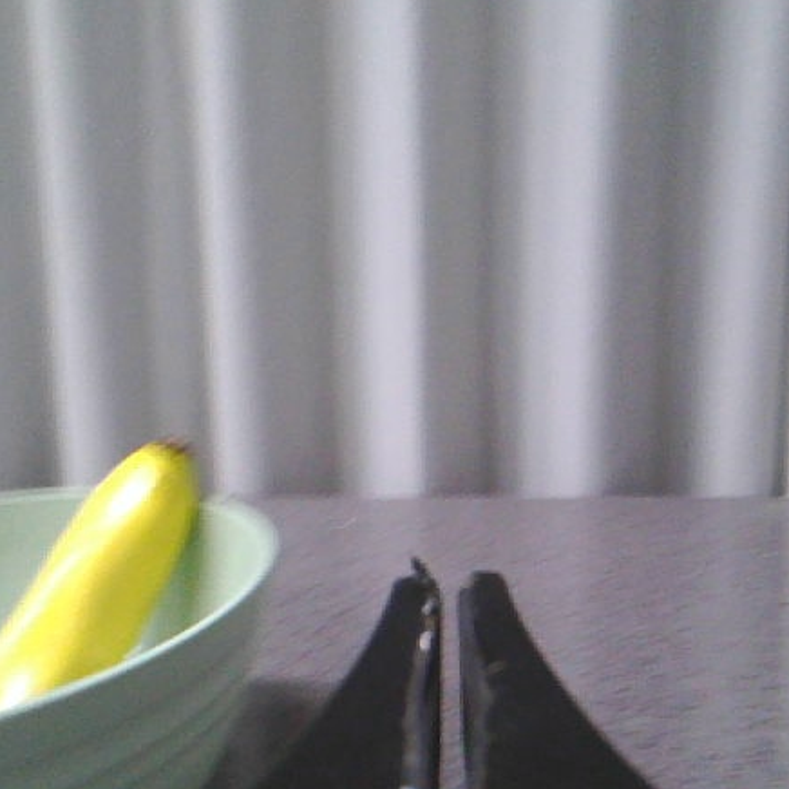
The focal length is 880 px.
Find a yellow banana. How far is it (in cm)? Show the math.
Pixel: (82, 612)
Endpoints: (38, 572), (136, 641)
Span in the image = sqrt((136 - 38)**2 + (641 - 572)**2) = 120 px
Real span ~ 4.3 cm
Depth = focal length * real span / span in the image = 880 * 4.3 / 120 = 31.5 cm
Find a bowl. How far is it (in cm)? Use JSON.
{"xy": [98, 762], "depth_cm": 21.3}
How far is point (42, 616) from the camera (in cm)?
30.5
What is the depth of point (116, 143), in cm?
68.1
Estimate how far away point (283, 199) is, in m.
0.678
